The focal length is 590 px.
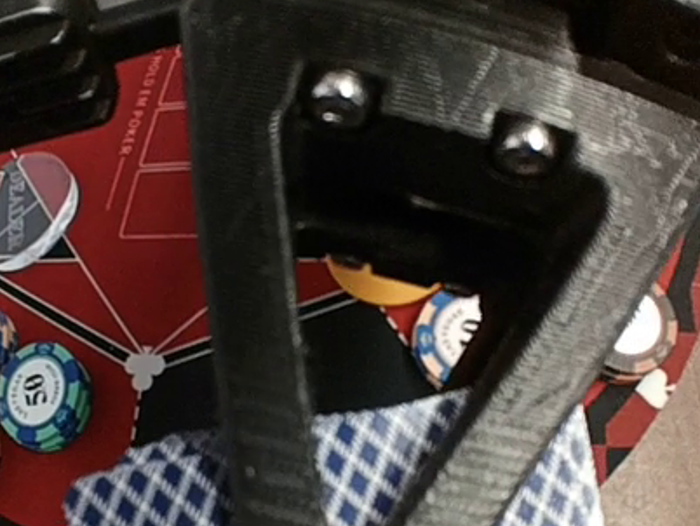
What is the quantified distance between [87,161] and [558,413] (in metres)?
0.255

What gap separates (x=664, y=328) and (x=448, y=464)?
0.162 m

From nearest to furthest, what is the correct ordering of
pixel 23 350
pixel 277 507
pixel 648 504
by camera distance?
pixel 277 507 → pixel 648 504 → pixel 23 350

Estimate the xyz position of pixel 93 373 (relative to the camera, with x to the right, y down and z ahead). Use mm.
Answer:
(-99, 41, 208)

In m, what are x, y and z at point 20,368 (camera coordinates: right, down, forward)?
(-0.128, 0.038, 0.200)

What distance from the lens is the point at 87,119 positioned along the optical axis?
0.321 feet

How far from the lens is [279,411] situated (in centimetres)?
6.0

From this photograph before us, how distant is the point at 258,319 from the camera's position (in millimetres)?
62

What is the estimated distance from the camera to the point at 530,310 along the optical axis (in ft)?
0.215

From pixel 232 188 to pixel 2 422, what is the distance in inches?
7.42

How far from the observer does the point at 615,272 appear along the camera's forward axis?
0.205 feet

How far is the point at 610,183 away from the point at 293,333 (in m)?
0.040

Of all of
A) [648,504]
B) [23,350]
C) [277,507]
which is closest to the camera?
[277,507]

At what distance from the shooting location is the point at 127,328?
0.216 metres

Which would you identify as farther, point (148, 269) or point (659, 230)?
point (148, 269)

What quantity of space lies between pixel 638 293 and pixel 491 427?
0.023 m

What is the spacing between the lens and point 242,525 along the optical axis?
0.191ft

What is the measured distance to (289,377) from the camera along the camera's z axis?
0.061 meters

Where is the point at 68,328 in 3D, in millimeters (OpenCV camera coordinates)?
(-114, 24, 218)

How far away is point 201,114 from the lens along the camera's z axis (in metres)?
0.062

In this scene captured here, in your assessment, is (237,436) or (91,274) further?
(91,274)

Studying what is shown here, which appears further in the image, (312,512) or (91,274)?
(91,274)
